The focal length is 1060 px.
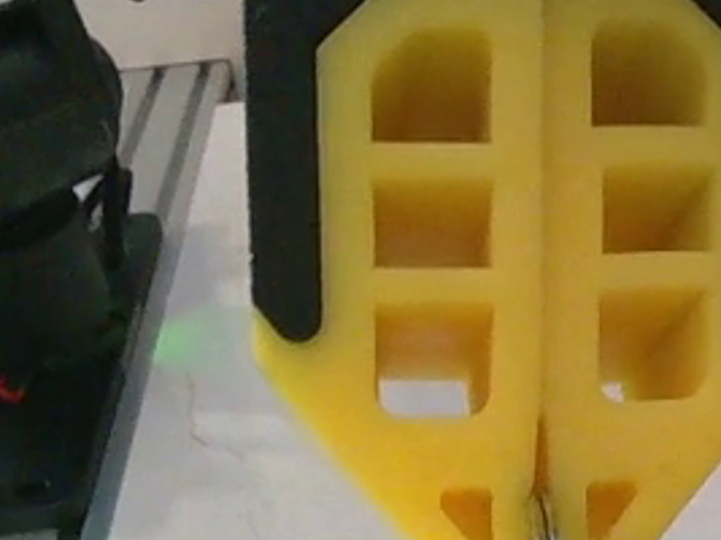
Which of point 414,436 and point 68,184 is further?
point 68,184

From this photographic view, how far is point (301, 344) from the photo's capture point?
9.3 cm

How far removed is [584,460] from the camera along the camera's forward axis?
0.304 ft

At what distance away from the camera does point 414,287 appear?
0.09 m

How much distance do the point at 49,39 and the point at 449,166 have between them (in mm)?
317

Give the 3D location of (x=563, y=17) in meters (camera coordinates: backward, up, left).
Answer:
(-0.093, 0.023, -0.018)

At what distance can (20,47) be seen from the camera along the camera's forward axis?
374 millimetres

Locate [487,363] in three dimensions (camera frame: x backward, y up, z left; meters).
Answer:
(-0.096, -0.008, -0.012)

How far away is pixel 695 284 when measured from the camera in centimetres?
9.3

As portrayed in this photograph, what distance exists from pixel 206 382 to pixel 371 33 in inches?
13.78

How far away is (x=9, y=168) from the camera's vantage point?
14.80 inches

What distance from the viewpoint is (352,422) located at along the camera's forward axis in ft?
0.30

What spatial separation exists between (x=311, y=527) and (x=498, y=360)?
0.898 feet

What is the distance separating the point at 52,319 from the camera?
420mm

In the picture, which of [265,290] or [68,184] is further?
[68,184]

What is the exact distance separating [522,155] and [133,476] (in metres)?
0.32

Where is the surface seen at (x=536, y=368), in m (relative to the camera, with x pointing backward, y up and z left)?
(-0.092, -0.009, -0.015)

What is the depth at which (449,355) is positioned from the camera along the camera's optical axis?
0.10m

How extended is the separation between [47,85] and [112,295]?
117 millimetres
